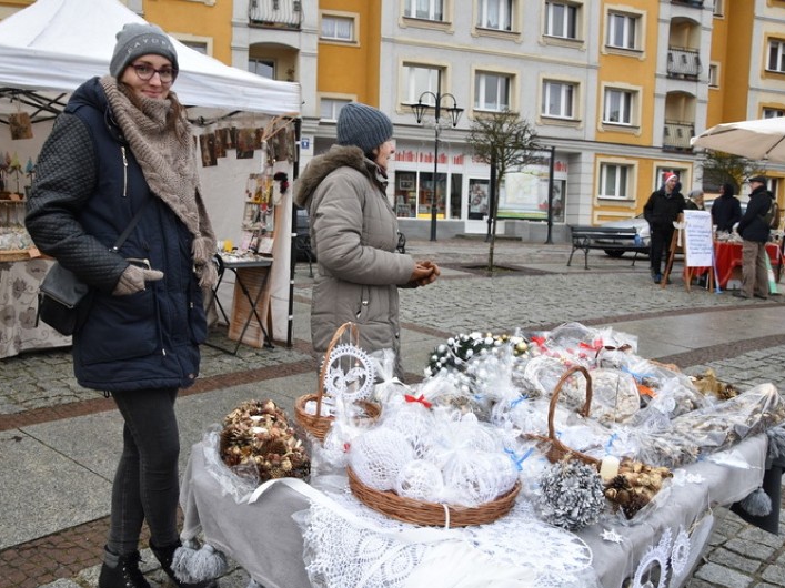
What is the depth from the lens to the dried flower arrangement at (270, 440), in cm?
224.1
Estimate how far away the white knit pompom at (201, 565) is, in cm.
237.7
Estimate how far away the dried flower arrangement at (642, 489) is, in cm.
200.2
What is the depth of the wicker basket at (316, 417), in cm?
244.3
